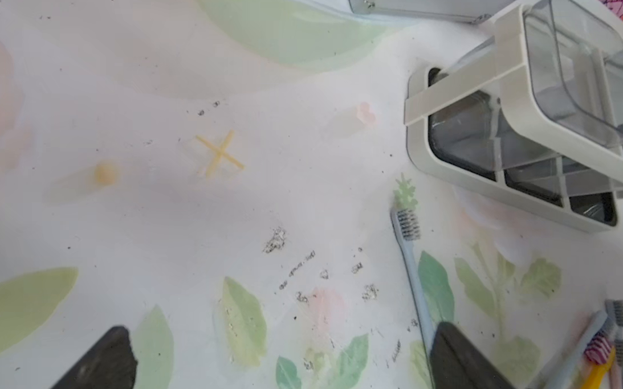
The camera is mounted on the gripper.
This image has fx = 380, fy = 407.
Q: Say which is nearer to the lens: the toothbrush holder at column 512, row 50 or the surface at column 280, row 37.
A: The toothbrush holder at column 512, row 50
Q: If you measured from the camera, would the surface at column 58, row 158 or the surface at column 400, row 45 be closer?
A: The surface at column 58, row 158
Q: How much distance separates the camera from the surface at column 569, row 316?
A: Approximately 34.6 cm
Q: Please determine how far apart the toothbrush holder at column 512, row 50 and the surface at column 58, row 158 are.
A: Approximately 25.6 cm
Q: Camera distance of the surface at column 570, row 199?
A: Approximately 35.3 cm
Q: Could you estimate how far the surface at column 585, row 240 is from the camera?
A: Approximately 37.9 cm
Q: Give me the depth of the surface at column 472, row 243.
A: Approximately 31.1 cm
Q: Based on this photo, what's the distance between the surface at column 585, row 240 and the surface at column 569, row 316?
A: Approximately 7.5 cm
